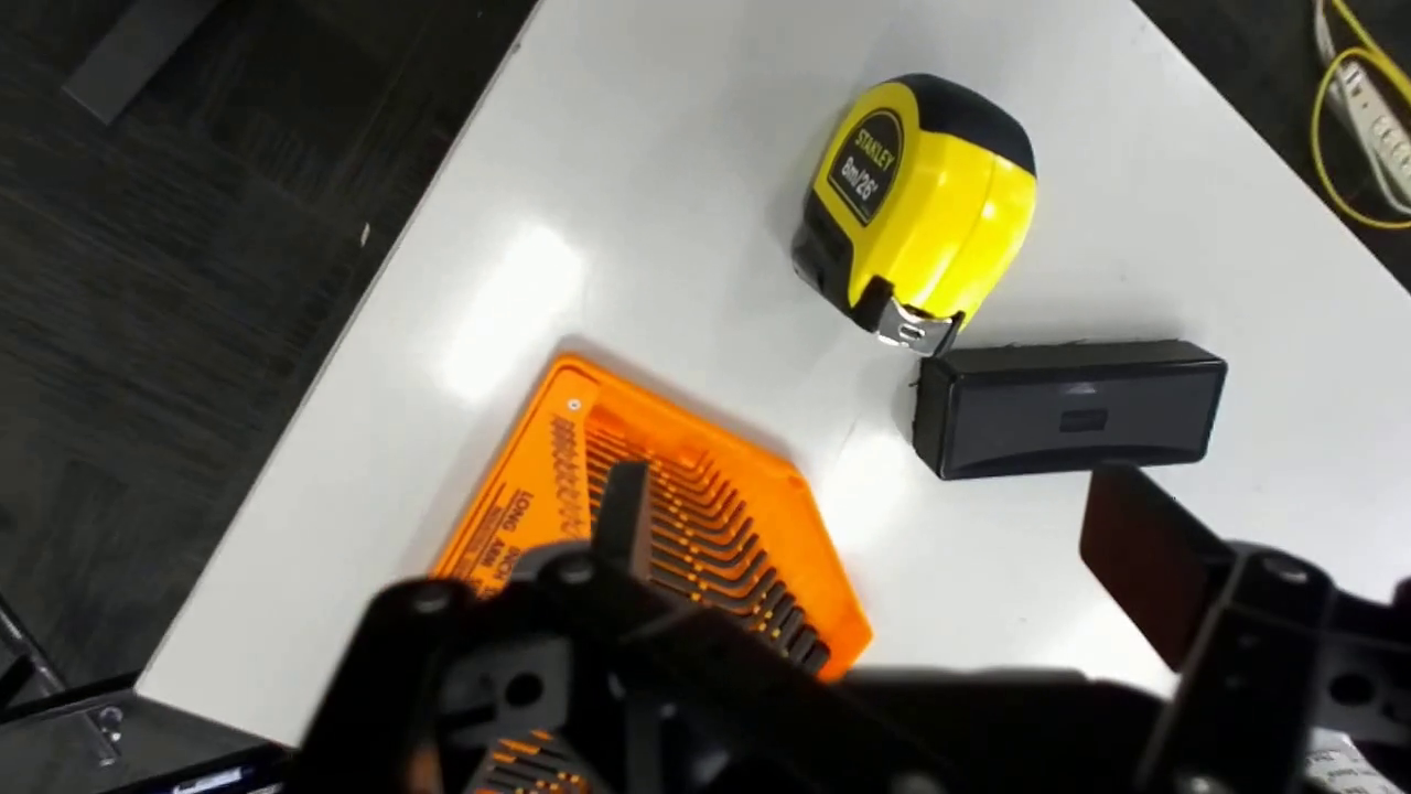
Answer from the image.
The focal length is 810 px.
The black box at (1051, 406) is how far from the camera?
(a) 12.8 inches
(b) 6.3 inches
a
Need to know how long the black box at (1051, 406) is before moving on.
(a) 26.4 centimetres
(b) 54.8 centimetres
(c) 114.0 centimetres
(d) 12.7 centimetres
d
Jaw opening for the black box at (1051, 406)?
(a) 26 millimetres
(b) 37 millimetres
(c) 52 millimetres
c
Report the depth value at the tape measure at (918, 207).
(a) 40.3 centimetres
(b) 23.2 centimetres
b
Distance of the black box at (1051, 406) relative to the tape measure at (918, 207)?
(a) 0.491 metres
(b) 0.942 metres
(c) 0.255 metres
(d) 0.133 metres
d
